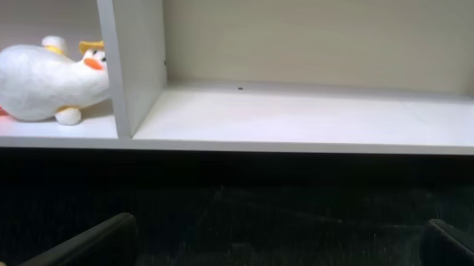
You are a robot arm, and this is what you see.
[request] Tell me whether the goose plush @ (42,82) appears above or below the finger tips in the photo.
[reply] above
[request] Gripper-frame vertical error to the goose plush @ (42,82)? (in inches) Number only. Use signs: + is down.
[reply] 0.8
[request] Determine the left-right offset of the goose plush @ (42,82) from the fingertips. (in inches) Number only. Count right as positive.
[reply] -9.2
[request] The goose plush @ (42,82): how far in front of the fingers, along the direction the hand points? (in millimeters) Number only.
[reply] 195
